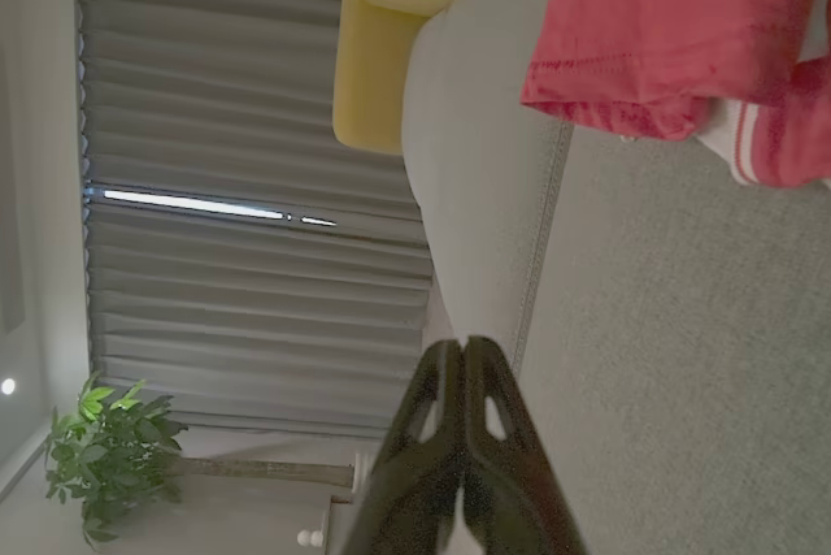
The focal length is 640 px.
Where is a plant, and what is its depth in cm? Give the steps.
Location: (111, 446)
Opposite edges: (62, 503), (168, 407)
Size in pixels = √((168 - 62)² + (503 - 407)²) = 143 px
Physical size ≈ 73.6 cm
Depth = focal length · physical size / size in pixels = 640 · 73.6 / 143 = 329.4 cm
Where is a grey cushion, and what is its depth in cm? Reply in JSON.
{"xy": [486, 147], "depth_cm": 69.6}
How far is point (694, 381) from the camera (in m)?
0.210
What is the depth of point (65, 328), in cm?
376.0
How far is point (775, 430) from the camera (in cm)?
17.1
